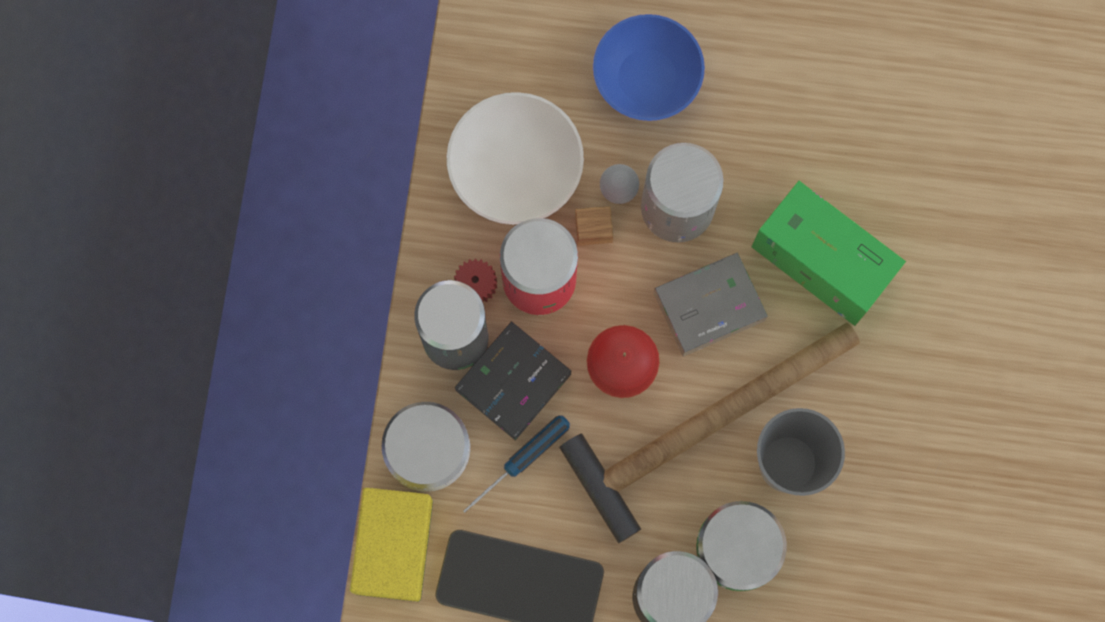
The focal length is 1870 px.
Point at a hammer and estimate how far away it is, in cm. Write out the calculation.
Pixel: (692, 431)
Edges: (588, 495), (854, 331)
Size in pixels = sqrt((854 - 588)^2 + (495 - 331)^2) = 312 px
Actual size ≈ 30.8 cm
Depth = focal length * actual size / size in pixels = 1870 * 30.8 / 312 = 184.6 cm
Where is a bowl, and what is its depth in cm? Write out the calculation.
Pixel: (649, 67)
Edges: (610, 29), (687, 106)
Size in pixels = sqrt((687 - 610)^2 + (106 - 29)^2) = 109 px
Actual size ≈ 11.1 cm
Depth = focal length * actual size / size in pixels = 1870 * 11.1 / 109 = 190.4 cm
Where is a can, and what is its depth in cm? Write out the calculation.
Pixel: (742, 545)
Edges: (716, 508), (768, 581)
Size in pixels = sqrt((768 - 716)^2 + (581 - 508)^2) = 90 px
Actual size ≈ 8.4 cm
Depth = focal length * actual size / size in pixels = 1870 * 8.4 / 90 = 174.5 cm
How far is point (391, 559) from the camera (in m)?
1.784
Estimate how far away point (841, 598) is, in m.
1.818
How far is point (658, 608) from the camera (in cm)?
170.7
